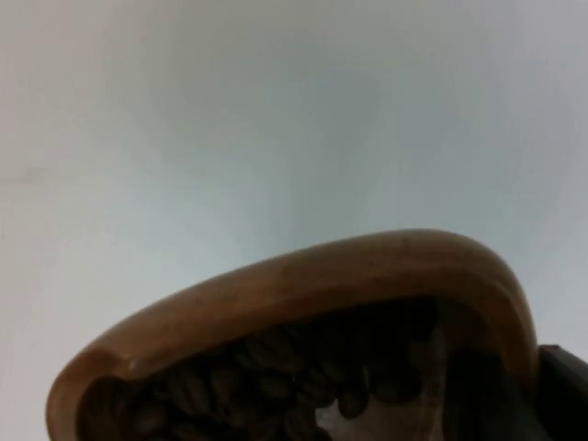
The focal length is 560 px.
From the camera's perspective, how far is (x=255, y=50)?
25.7 centimetres

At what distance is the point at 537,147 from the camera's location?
0.951 feet

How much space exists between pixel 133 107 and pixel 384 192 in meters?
0.127

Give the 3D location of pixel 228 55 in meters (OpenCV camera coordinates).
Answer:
(-0.029, -0.083, 0.256)

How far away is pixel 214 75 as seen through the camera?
25.7cm

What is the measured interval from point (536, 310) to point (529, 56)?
13.5cm

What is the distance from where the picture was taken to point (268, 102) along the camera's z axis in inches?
10.38

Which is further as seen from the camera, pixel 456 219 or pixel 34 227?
pixel 456 219

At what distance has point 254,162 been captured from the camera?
26.9 centimetres

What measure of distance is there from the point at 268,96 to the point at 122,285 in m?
0.115

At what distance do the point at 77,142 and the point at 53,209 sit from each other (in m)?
0.033

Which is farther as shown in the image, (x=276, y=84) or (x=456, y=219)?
(x=456, y=219)

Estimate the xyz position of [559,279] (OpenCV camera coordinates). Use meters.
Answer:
(0.146, 0.024, 0.309)

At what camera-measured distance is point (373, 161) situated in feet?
0.913

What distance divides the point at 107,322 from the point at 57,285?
0.096 ft

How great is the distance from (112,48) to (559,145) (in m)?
0.223

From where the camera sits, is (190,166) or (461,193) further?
(461,193)

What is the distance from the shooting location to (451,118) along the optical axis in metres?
0.279

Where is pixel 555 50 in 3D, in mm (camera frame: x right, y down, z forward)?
(130, -92, 280)

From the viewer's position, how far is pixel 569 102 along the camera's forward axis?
0.287m

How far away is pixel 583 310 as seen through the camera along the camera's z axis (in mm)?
316
